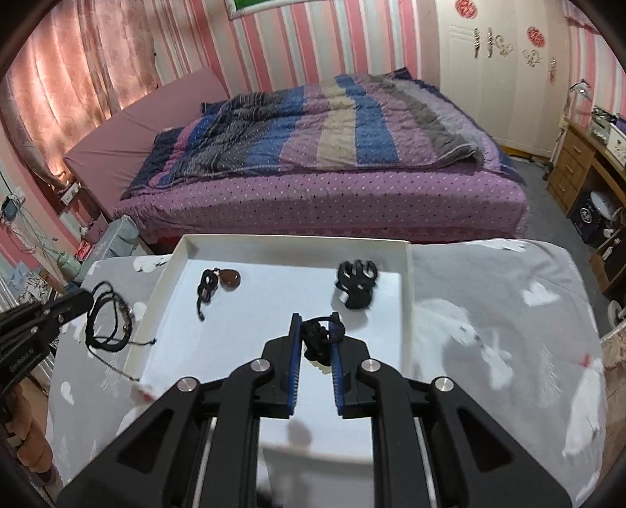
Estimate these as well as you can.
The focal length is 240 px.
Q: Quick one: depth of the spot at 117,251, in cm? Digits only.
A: 98.8
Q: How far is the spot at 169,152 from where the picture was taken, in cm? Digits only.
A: 124.1
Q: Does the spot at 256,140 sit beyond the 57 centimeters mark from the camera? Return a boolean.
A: true
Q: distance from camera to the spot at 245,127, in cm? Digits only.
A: 127.7
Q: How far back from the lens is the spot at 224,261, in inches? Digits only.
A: 13.3
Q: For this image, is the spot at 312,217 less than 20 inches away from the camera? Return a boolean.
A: false
